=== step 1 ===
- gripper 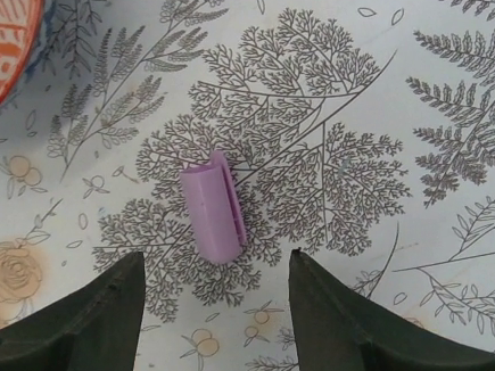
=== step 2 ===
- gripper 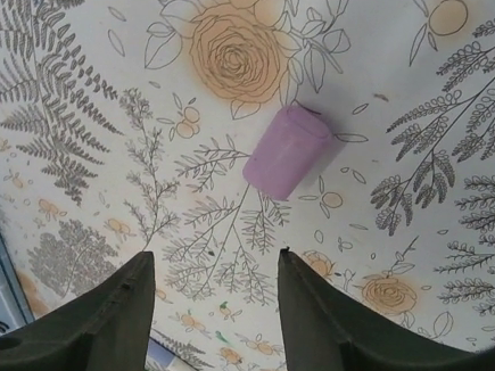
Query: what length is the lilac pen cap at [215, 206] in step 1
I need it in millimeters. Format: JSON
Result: {"estimate_mm": 41}
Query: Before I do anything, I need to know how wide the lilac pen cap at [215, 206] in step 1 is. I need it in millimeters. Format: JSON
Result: {"estimate_mm": 21}
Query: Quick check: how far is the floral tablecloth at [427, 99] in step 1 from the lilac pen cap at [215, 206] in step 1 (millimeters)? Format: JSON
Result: {"estimate_mm": 97}
